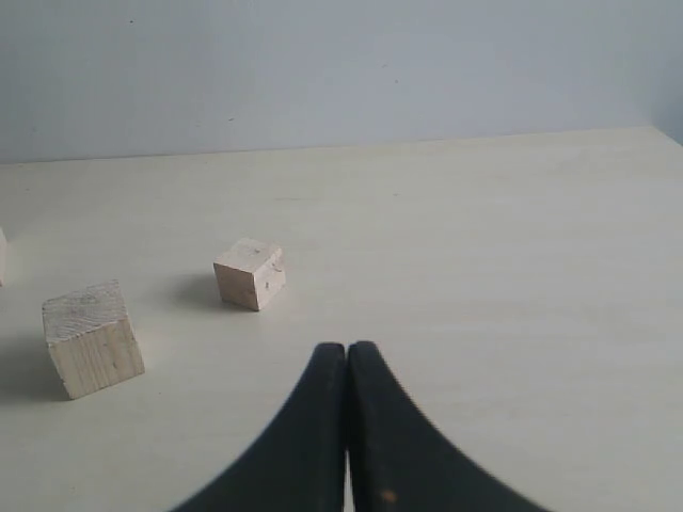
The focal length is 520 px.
Is the small cube small enough across to fit a 4 cm opening?
(A) No
(B) Yes
(A) No
